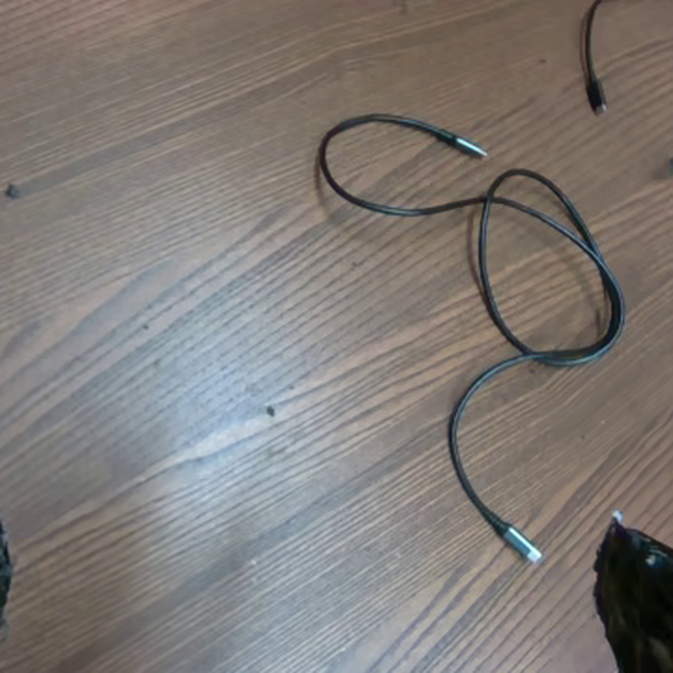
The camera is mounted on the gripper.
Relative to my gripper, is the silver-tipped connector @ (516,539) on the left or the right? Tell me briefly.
To center on the silver-tipped connector @ (516,539), the arm must translate right.
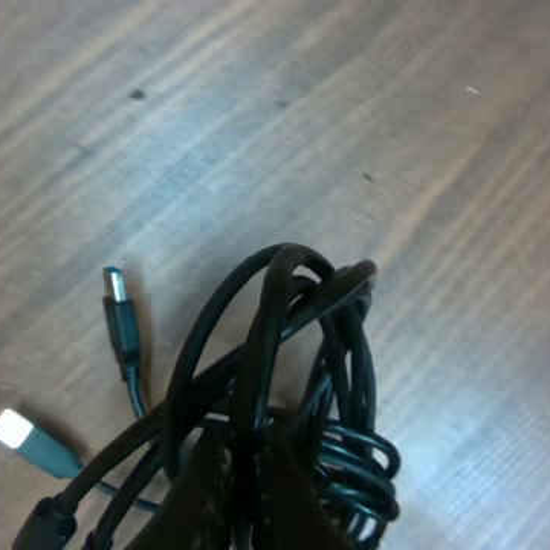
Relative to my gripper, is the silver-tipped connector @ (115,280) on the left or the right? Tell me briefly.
To center on the silver-tipped connector @ (115,280), the arm must translate left.
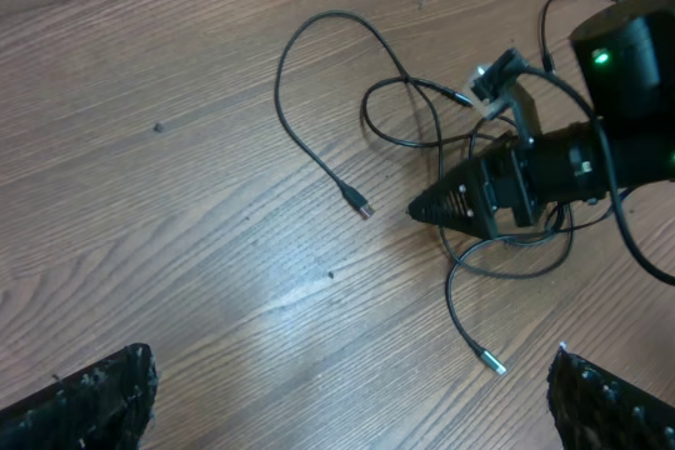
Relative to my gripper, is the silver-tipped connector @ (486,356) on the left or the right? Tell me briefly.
To center on the silver-tipped connector @ (486,356), the arm must translate right.
